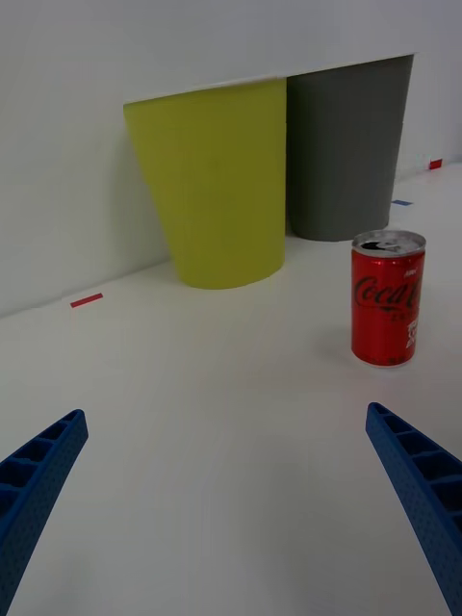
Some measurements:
The straight-line distance between the red can at (x=385, y=276) and the gray bin at (x=344, y=141) is 30.0 cm.
Measured end to end, the red can is approximately 10.9 cm.
Along the camera's viewing axis, the gray bin is 49.4 cm out.
In this image, the depth of the red can is roughly 27.2 cm.
